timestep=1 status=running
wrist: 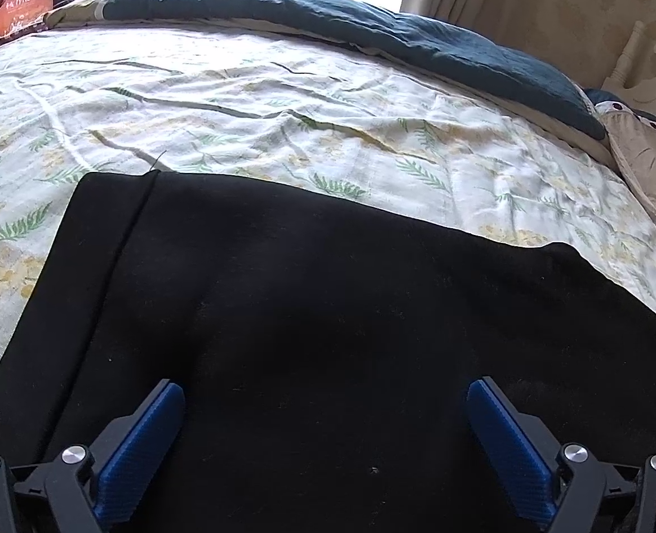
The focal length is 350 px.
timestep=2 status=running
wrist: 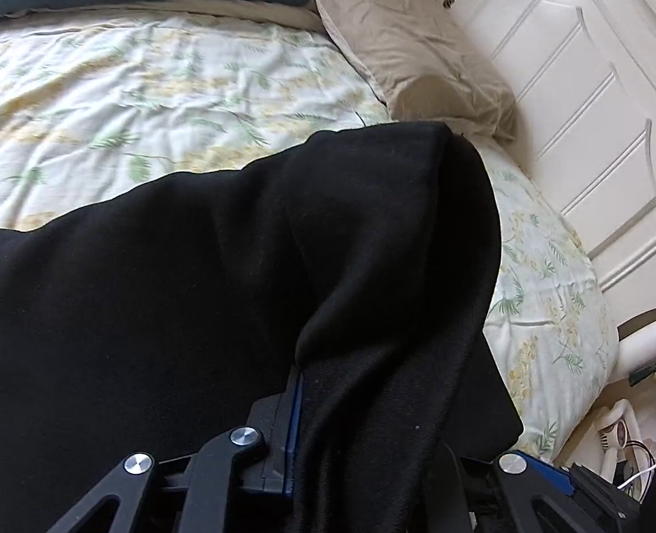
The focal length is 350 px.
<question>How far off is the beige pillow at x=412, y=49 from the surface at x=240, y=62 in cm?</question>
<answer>28.7 centimeters</answer>
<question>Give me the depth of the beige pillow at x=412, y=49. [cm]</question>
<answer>50.1 centimeters</answer>
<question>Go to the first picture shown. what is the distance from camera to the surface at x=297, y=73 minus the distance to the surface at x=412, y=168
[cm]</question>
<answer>12.8 centimeters</answer>
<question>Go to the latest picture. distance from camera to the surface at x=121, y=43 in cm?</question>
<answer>35.4 centimeters</answer>
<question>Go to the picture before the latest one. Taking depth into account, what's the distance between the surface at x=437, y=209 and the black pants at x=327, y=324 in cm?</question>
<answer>16.0 centimeters</answer>
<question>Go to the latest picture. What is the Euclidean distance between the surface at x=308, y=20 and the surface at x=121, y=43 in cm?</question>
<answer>40.8 centimeters</answer>
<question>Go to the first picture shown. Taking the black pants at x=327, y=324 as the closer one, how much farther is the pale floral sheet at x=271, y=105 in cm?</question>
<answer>18.8 centimeters</answer>
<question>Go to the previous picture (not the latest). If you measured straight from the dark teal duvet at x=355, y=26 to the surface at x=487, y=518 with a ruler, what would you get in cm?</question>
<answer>76.6 centimeters</answer>
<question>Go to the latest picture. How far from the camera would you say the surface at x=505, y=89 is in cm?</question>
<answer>57.9 centimeters</answer>
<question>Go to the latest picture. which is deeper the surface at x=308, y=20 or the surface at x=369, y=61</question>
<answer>The surface at x=308, y=20</answer>
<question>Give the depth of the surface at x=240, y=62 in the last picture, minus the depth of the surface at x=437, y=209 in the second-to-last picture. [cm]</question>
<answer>19.6 centimeters</answer>
